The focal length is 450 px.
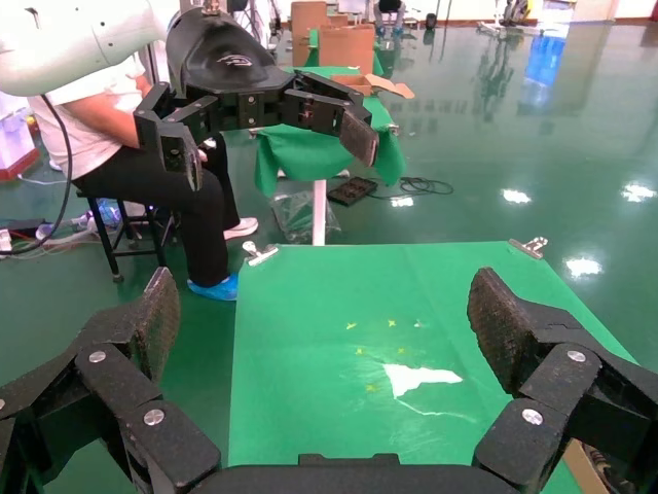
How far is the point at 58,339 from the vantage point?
4.698 ft

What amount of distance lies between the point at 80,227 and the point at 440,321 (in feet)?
6.120

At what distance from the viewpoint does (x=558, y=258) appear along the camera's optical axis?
212.1cm

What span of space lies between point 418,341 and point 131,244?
1594 mm

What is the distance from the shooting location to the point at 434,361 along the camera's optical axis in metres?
0.686

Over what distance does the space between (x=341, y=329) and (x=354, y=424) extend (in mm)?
176

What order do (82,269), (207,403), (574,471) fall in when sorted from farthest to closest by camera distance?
(82,269), (207,403), (574,471)

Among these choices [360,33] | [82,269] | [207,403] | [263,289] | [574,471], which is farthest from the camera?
[360,33]

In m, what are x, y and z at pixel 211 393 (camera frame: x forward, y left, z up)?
(1.297, 0.350, -0.434)

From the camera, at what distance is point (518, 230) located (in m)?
2.343

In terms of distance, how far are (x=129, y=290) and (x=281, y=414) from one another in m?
1.278

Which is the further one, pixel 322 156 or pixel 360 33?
pixel 360 33

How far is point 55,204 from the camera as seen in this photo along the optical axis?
7.214 ft

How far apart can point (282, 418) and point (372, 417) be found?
0.120m

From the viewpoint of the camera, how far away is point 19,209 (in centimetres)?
214.5

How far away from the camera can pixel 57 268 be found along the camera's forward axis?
1.752 metres

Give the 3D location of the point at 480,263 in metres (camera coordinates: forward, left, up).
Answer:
(0.911, -0.297, -0.034)

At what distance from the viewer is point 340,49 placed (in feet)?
9.763

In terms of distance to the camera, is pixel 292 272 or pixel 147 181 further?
pixel 147 181

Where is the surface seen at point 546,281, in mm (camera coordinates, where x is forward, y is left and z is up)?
(868, -403, -65)

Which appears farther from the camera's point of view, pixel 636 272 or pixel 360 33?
pixel 360 33

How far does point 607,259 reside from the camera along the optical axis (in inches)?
83.63

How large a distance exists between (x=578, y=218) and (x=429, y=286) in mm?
1949
